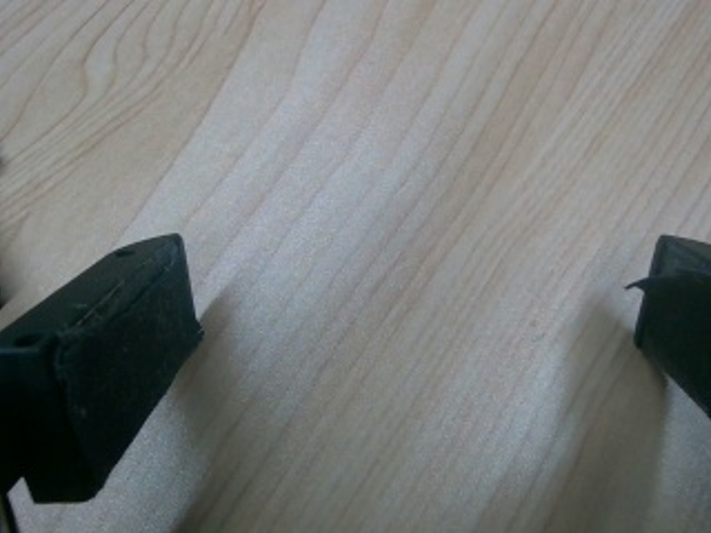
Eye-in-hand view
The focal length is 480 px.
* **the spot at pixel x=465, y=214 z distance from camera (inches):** 4
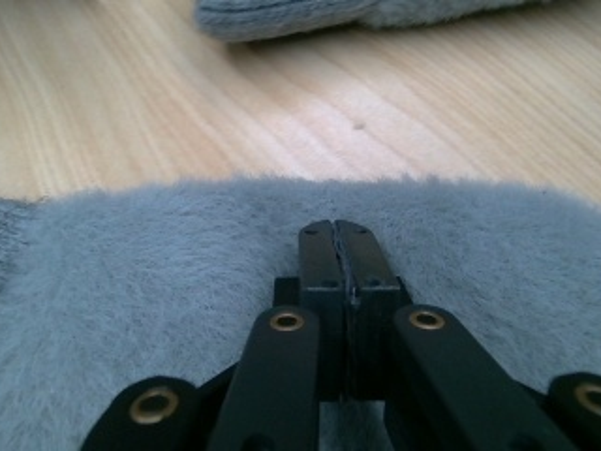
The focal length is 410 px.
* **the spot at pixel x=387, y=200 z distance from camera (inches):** 4
